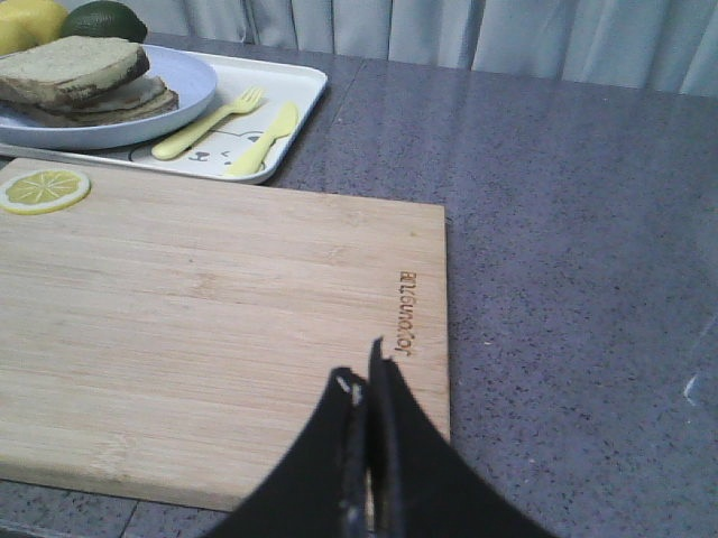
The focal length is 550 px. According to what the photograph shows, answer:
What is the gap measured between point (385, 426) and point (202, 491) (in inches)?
6.65

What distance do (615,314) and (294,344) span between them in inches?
7.99

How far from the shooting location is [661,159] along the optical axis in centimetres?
52.9

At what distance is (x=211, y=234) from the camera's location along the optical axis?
360 mm

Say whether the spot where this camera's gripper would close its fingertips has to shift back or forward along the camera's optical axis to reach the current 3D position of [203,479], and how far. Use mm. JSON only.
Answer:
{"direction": "forward", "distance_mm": 113}

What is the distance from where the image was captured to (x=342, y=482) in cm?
7.3

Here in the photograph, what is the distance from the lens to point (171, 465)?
0.762 ft

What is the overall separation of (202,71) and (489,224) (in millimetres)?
339

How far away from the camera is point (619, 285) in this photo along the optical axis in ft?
1.218

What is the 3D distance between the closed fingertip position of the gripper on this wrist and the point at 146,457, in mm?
158

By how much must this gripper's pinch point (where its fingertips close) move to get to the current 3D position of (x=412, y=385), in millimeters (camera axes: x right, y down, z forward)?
(25, 32, 156)

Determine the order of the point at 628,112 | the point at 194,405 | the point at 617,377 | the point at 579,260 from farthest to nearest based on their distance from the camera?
the point at 628,112, the point at 579,260, the point at 617,377, the point at 194,405

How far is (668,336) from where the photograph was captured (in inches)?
13.16

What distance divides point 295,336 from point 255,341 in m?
0.021

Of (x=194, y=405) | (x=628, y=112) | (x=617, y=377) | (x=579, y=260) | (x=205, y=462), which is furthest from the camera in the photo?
(x=628, y=112)

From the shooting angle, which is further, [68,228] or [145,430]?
[68,228]

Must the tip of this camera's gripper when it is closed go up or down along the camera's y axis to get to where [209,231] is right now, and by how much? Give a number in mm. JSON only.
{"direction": "up", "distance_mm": 48}

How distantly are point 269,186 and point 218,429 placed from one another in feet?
0.783

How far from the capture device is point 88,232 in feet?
1.162

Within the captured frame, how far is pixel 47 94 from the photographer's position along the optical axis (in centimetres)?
42.6

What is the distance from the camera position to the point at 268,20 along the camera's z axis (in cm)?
71.5

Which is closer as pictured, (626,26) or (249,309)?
(249,309)

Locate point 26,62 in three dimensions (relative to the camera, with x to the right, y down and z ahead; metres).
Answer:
(-0.273, -0.161, 0.462)

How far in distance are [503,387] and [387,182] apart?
0.219 metres

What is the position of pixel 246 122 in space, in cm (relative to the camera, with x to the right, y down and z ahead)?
(-10.4, -12.7, 52.7)

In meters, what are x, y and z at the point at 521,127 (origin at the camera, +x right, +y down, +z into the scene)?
(0.171, -0.133, 0.572)

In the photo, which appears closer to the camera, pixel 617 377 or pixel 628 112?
pixel 617 377
